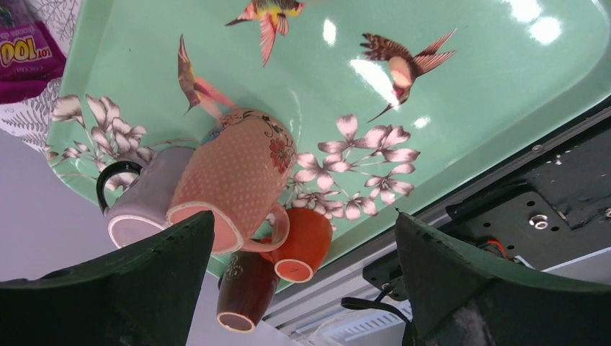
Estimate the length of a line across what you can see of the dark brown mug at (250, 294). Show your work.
True size ≈ 5.8 cm
Opposite edges: (221, 280), (269, 304)
Size in the image = √((269 − 221)² + (304 − 280)²) = 54 px
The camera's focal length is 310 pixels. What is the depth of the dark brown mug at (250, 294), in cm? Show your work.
Distance = focal length × true size ÷ size in the image = 310 × 5.8 ÷ 54 = 33.3 cm
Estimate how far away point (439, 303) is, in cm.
9.7
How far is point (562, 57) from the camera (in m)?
0.20
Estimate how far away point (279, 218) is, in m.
0.30
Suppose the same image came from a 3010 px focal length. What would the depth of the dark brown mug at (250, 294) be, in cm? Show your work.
Distance = focal length × true size ÷ size in the image = 3010 × 5.8 ÷ 54 = 323.3 cm
